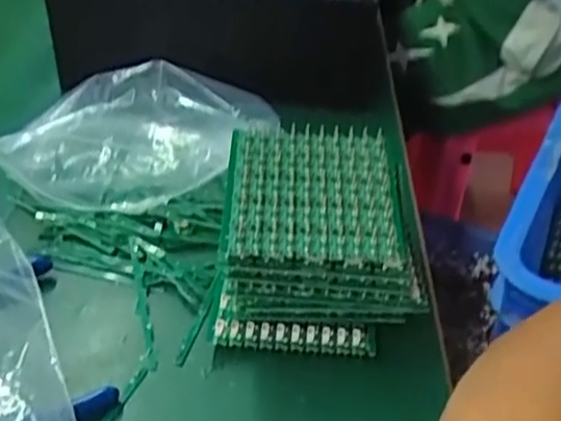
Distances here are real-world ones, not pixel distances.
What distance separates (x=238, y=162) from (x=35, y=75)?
26.9 cm

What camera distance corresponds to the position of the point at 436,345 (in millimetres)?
353

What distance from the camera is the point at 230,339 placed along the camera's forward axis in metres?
0.35

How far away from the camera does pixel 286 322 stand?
0.35 meters

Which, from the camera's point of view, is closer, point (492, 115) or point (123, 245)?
point (123, 245)

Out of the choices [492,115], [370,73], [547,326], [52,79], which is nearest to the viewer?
[547,326]

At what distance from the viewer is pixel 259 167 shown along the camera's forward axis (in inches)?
14.22

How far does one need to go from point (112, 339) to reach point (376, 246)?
0.14 m

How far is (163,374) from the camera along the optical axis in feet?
1.15

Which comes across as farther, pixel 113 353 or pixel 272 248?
pixel 113 353

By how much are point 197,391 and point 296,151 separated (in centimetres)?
12.9

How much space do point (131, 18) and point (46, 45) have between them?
8.66 inches

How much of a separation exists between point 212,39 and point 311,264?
1.836 ft

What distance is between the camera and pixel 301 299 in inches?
13.50

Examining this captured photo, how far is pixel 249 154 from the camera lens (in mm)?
369

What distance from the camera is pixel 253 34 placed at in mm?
765

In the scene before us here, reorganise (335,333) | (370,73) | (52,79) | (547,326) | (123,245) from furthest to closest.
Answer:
(370,73) → (52,79) → (123,245) → (335,333) → (547,326)

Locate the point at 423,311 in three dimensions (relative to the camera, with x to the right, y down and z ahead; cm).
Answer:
(7.0, 4.9, 34.7)

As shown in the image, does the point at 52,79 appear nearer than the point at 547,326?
No

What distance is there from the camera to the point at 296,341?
35.3cm

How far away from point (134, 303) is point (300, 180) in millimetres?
111

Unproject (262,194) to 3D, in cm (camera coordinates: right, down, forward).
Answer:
(-0.8, -0.8, 34.7)

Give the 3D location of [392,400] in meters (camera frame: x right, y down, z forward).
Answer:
(0.055, 0.093, 0.346)
